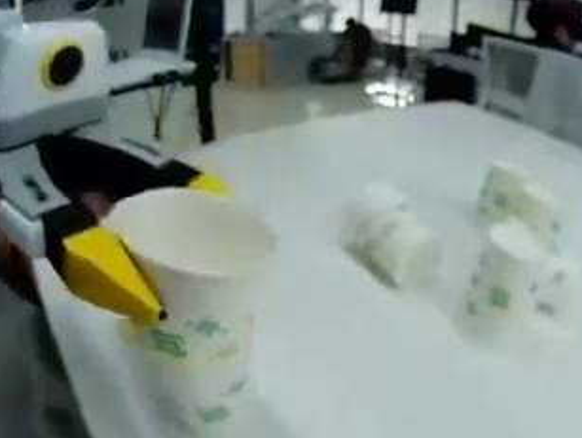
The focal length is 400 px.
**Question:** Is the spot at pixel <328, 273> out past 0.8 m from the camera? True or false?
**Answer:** False.

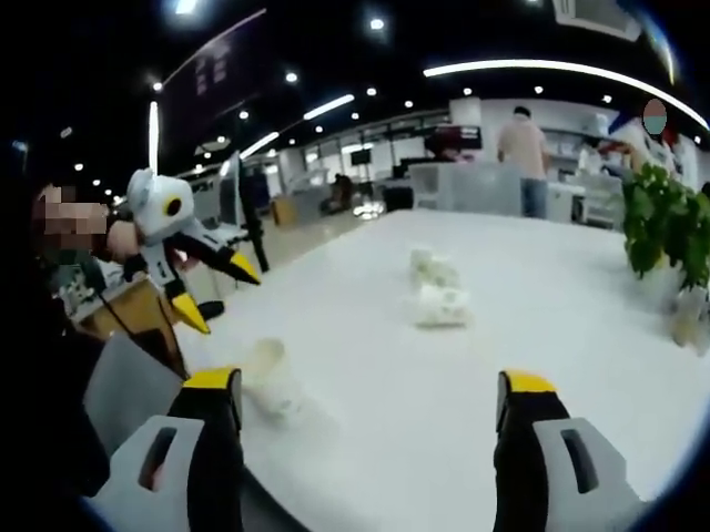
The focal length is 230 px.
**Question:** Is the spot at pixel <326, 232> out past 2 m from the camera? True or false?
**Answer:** True.

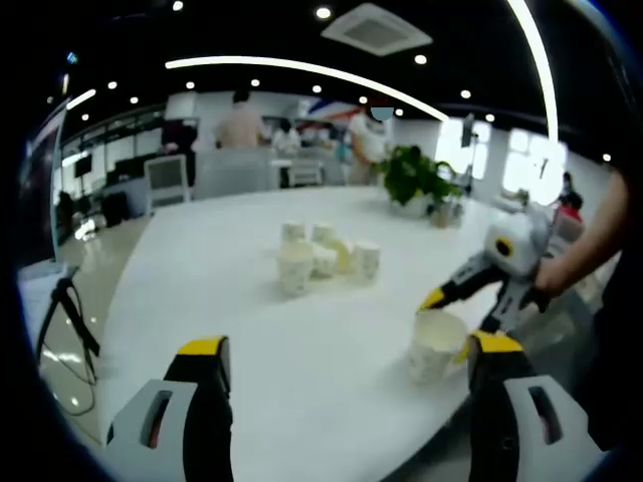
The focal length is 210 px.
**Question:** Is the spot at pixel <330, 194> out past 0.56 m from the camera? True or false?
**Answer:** True.

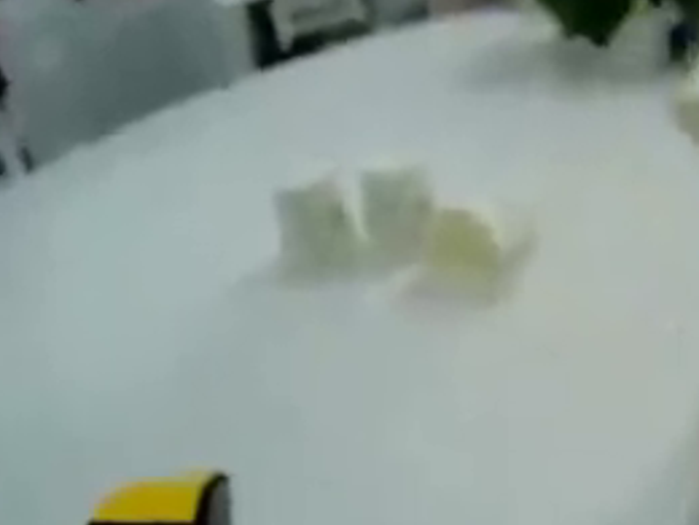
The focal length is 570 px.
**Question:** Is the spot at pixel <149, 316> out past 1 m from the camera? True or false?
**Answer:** False.

